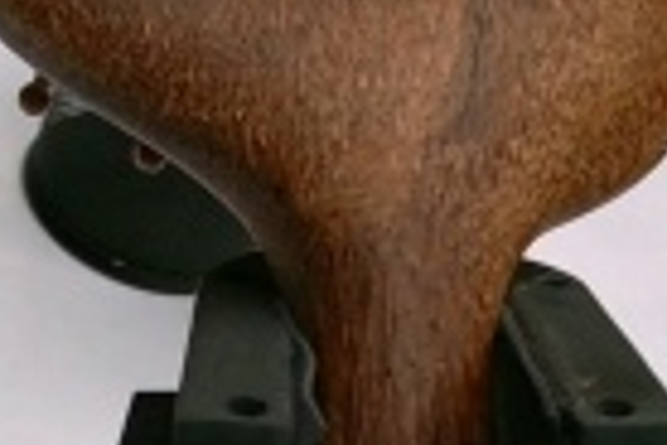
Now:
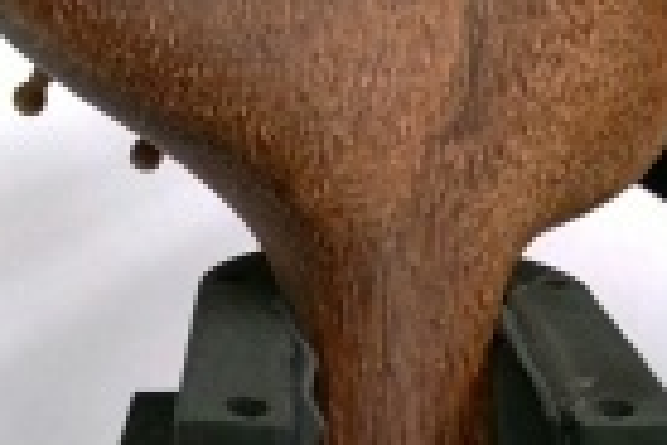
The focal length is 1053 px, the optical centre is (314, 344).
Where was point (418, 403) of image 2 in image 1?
moved
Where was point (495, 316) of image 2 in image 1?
on the gripper
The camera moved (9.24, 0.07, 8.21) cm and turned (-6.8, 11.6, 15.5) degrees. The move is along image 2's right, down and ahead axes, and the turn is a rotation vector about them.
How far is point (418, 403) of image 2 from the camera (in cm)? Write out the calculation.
In image 1: it moved, so can't triangulate
Depth by eye ≈ 9.2 cm
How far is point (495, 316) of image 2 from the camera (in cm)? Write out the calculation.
In image 1: it moves with the camera, so can't triangulate
Depth by eye ≈ 9.6 cm
